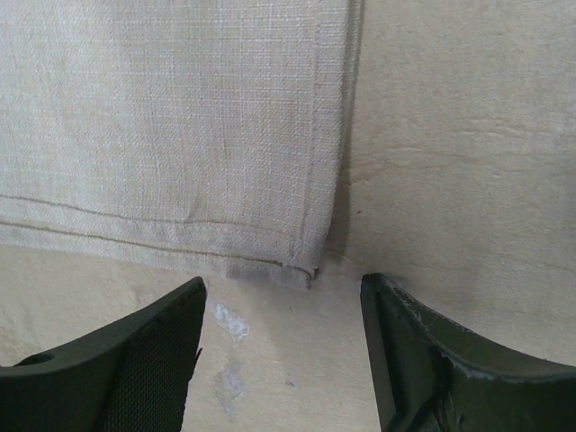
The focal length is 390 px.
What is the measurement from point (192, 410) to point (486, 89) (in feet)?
0.659

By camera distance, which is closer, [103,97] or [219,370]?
[103,97]

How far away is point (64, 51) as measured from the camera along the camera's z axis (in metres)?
0.152

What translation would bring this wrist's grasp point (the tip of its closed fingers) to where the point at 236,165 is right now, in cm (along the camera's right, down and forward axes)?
(-2.1, -4.6, 0.2)

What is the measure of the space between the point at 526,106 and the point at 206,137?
0.359 feet

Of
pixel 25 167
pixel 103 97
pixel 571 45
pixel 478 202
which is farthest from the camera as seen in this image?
pixel 25 167

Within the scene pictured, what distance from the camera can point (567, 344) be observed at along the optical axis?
137mm

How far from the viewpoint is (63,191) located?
0.577 feet

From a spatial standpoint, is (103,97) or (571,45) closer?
(571,45)

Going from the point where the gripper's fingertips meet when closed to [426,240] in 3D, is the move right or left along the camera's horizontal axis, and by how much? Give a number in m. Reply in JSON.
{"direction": "right", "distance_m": 0.050}

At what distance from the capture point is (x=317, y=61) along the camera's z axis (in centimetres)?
12.7

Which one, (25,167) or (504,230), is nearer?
(504,230)

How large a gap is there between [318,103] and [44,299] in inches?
6.84

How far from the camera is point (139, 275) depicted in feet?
0.595

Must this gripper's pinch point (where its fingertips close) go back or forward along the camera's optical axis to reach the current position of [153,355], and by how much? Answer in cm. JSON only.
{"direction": "back", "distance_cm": 5.1}

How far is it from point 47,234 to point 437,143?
0.177 meters

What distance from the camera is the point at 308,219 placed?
14.8cm

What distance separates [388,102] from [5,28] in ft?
0.489

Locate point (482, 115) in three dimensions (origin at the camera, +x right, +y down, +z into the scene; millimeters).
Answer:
(62, -32, 119)

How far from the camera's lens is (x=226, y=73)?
0.137m

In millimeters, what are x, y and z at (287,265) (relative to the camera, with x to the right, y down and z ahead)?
(0, 20, 157)

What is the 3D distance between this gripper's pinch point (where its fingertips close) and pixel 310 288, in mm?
14

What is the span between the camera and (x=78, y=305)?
0.652ft

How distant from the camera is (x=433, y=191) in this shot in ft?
0.431

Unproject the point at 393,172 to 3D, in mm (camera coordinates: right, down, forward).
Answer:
(37, -15, 133)

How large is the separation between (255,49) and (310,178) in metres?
0.048

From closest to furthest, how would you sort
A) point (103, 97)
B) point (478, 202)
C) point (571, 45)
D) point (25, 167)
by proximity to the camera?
point (571, 45)
point (478, 202)
point (103, 97)
point (25, 167)
